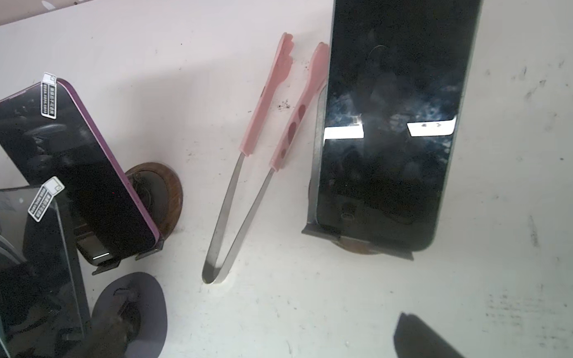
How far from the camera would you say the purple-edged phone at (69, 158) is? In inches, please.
7.9

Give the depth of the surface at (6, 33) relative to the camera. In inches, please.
18.1

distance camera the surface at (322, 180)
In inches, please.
7.2

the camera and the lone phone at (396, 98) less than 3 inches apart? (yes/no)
no

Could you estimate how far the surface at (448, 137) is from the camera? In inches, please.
6.2

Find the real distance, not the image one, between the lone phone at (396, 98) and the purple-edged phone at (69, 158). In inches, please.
9.1

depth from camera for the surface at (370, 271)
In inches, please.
9.1

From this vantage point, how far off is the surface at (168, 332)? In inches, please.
9.6

